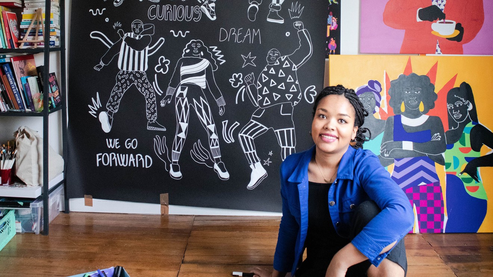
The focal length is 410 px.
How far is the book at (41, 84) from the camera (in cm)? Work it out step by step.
Opposite edges: (37, 66), (51, 109)
True size ~ 29.1 cm
Size in the image = sqrt((51 - 37)**2 + (109 - 66)**2) = 45 px
Distance from the camera = focal length * true size / size in the image = 410 * 29.1 / 45 = 265.1 cm
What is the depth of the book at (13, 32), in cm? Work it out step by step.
Opposite edges: (10, 11), (16, 48)
True size ~ 23.5 cm
Size in the image = sqrt((16 - 10)**2 + (48 - 11)**2) = 37 px
Distance from the camera = focal length * true size / size in the image = 410 * 23.5 / 37 = 260.4 cm
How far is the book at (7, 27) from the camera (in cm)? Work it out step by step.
Opposite edges: (2, 10), (10, 48)
True size ~ 24.4 cm
Size in the image = sqrt((10 - 2)**2 + (48 - 10)**2) = 39 px
Distance from the camera = focal length * true size / size in the image = 410 * 24.4 / 39 = 256.5 cm
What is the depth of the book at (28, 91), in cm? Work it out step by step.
Opposite edges: (27, 76), (31, 111)
True size ~ 22.7 cm
Size in the image = sqrt((31 - 27)**2 + (111 - 76)**2) = 35 px
Distance from the camera = focal length * true size / size in the image = 410 * 22.7 / 35 = 265.9 cm
